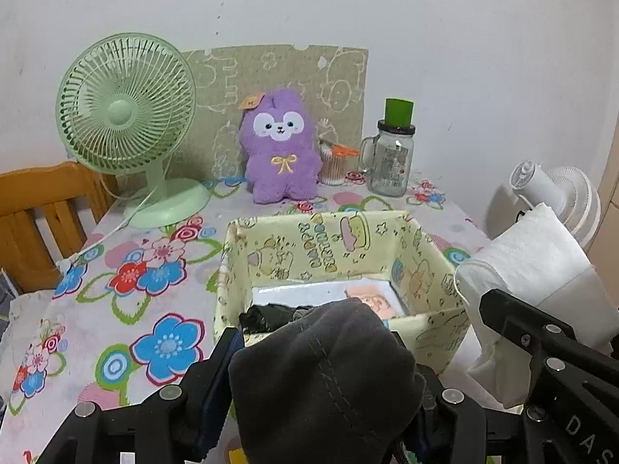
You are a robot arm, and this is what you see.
Which would leave more of the scene visible when the robot holds it up to its camera, the purple plush toy or the dark grey cloth at 328,391?
Options: the dark grey cloth | the purple plush toy
Answer: the dark grey cloth
Which direction, left or right as seen in the image, should the green desk fan be nudged to get it closer to the green lid?
Options: right | left
Answer: right
Does nudging the green lid toward the right edge of the picture mean closing in on the purple plush toy sideways?
Options: no | yes
Answer: no
If the dark grey cloth at 328,391 rested centered on top of the purple plush toy, would it hide the purple plush toy from a camera looking straight down?
Options: no | yes
Answer: no
Moving the green desk fan the greatest distance sideways to touch a side border, which border, left or right, would it touch?
Options: right | left
Answer: right
